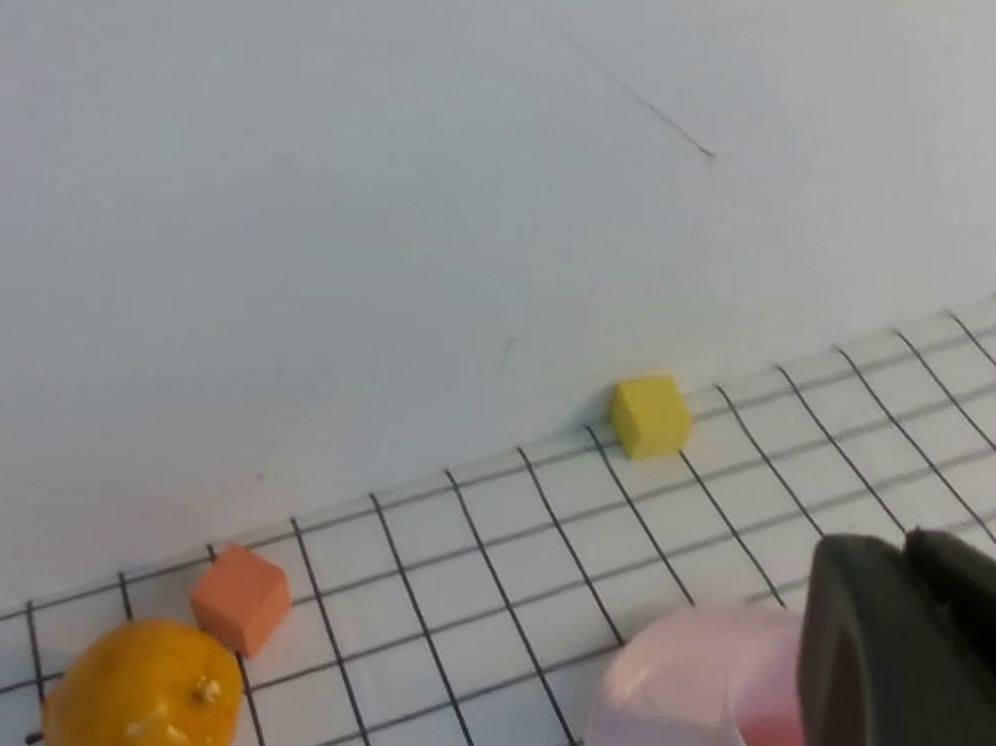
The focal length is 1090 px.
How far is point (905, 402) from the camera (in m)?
0.733
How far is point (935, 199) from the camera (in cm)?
69.1
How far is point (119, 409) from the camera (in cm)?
50.9
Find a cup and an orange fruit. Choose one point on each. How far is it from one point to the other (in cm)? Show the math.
Cup: pixel (691, 693), depth ~ 57.1 cm
Orange fruit: pixel (142, 711), depth ~ 48.3 cm
Offset across the image ~ 25.9 cm
Depth offset = 57.1 - 48.3 = 8.8 cm
Total distance = sqrt(offset across the image**2 + depth offset**2) = sqrt(25.9**2 + 8.8**2) = 27.4 cm
